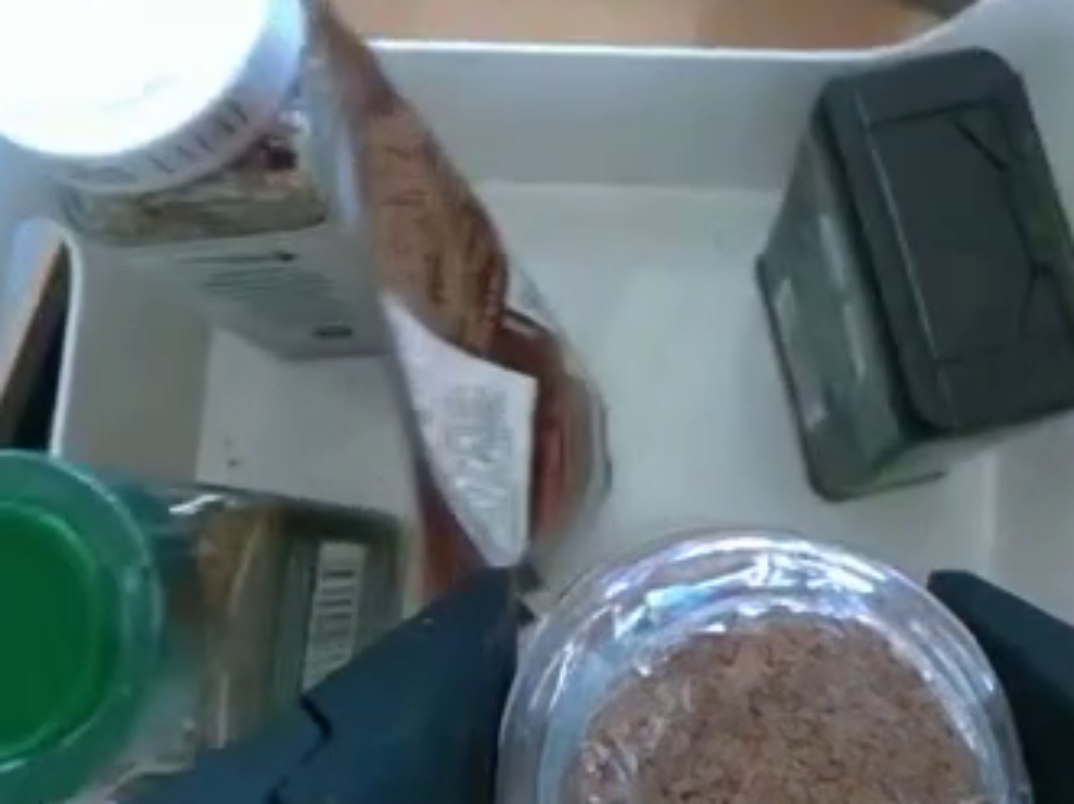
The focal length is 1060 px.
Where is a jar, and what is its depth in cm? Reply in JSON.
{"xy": [766, 795], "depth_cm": 7.2}
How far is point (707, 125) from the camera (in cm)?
21.7
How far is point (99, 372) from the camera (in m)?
0.21
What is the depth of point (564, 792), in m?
0.07
